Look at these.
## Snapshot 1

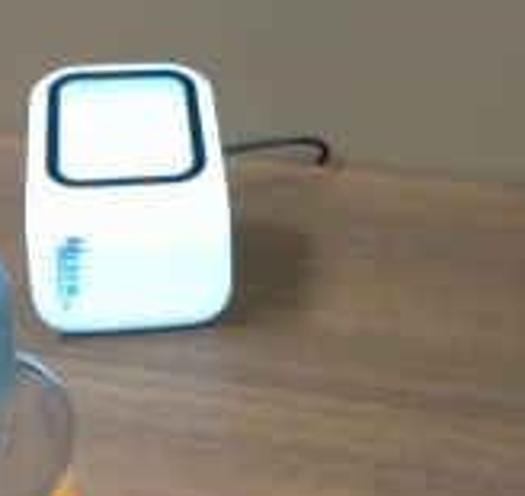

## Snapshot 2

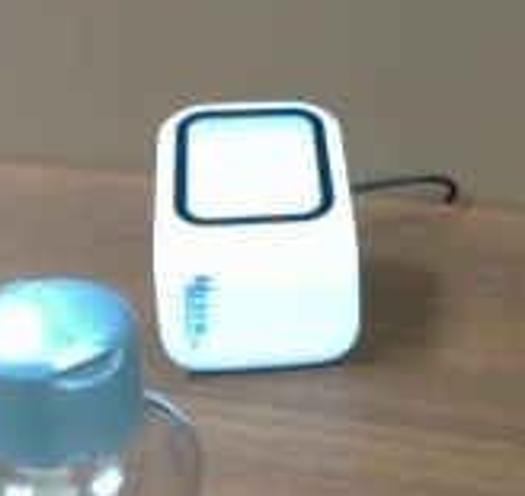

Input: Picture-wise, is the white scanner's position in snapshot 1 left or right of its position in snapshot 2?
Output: Left
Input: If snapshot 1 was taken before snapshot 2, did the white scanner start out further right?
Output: No
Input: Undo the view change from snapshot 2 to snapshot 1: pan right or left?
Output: Left
